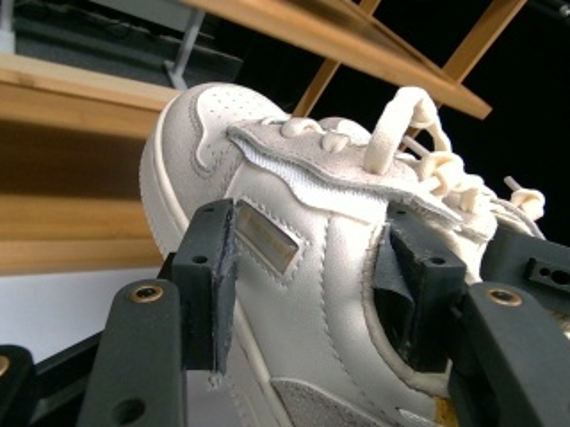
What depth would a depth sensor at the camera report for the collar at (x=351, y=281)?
89 mm
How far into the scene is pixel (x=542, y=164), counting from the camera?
1019 mm
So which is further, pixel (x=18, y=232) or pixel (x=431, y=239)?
pixel (x=18, y=232)
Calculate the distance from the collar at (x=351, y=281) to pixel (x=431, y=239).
20 mm
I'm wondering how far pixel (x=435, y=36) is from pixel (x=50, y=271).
1398 mm
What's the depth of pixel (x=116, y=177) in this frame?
322 mm
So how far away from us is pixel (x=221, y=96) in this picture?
151 mm
